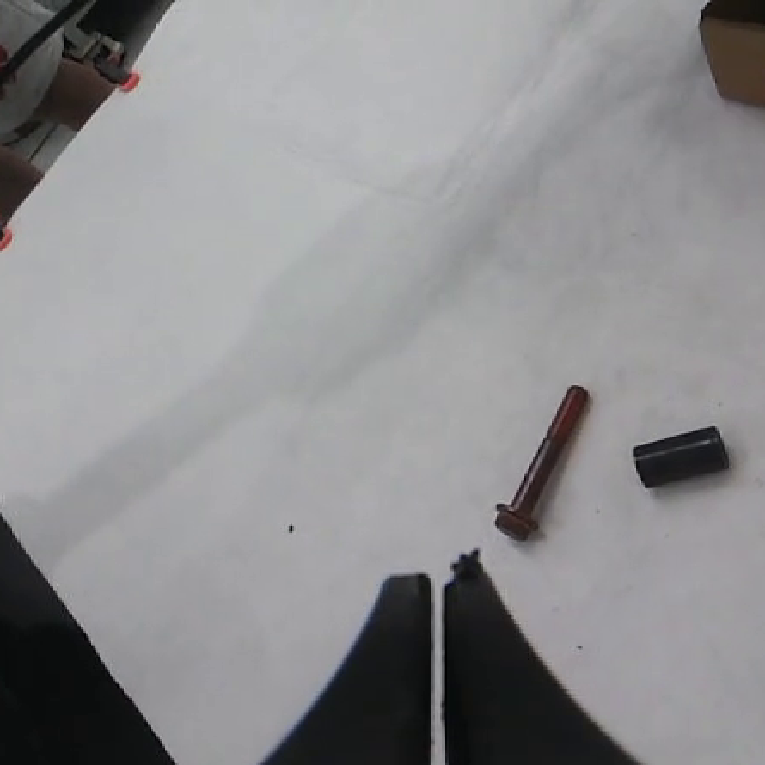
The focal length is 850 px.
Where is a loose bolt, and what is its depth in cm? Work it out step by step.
Pixel: (542, 461)
Edge pixels: (509, 537), (571, 386)
Size in pixels = √((571 - 509)² + (537 - 386)²) = 163 px
Physical size ≈ 7.5 cm
Distance from the camera = focal length · physical size / size in pixels = 850 · 7.5 / 163 = 39.1 cm
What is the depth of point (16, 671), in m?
0.490
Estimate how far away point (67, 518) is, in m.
0.536
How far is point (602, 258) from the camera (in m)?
0.419
